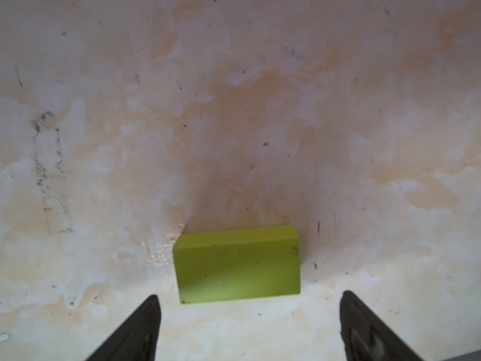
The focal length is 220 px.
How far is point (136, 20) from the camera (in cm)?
9.4
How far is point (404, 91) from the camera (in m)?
0.10
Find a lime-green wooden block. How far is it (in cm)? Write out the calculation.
Position in the image: (243, 263)
Endpoints: (175, 269), (299, 258)
Size in the image = √((299 - 175)² + (269 - 258)²) = 124 px
True size ≈ 5.9 cm
Distance = focal length · true size / size in the image = 220 · 5.9 / 124 = 10.5 cm
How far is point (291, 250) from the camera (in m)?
0.10
